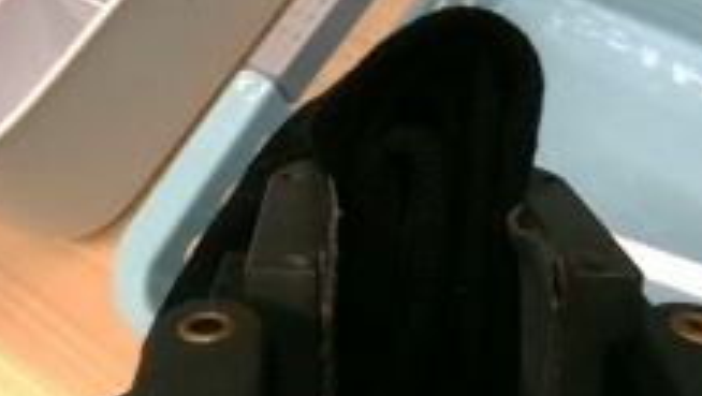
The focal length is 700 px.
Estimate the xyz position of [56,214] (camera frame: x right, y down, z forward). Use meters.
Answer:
(-0.096, 0.005, 0.227)

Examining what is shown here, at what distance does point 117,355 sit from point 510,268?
0.190 metres

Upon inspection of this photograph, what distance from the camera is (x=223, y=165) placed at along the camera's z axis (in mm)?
168

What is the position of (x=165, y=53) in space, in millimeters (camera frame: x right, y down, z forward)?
(-59, -46, 222)

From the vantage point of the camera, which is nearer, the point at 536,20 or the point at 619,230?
the point at 619,230

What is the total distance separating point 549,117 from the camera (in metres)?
0.241

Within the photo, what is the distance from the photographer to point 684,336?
6.8 cm

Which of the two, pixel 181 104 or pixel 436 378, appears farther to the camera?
pixel 181 104

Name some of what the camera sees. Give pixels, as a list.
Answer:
- rolled black sock (426, 272)

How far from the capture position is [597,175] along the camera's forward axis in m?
0.231

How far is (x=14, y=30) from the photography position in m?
0.238

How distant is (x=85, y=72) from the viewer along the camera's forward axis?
0.193 m

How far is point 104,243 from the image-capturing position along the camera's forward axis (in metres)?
0.256

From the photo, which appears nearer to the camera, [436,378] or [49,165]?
[436,378]

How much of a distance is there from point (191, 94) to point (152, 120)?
2.0 cm

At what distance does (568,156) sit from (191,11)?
13.3 cm

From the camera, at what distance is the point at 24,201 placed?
21.2 centimetres

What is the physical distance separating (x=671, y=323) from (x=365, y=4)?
0.445 feet
